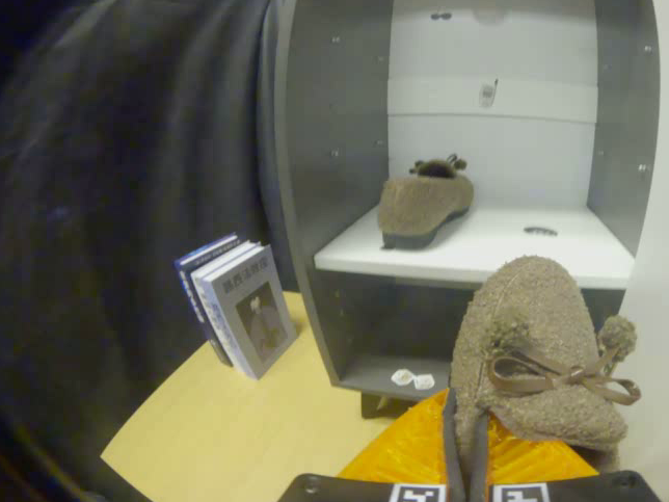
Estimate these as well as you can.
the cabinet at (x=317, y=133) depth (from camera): 35.1 centimeters.
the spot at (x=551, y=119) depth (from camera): 41.1 centimeters.
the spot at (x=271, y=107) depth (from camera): 88.6 centimeters.
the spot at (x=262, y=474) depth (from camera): 42.5 centimeters.
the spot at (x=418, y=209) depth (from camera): 32.9 centimeters.
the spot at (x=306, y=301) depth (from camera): 39.0 centimeters.
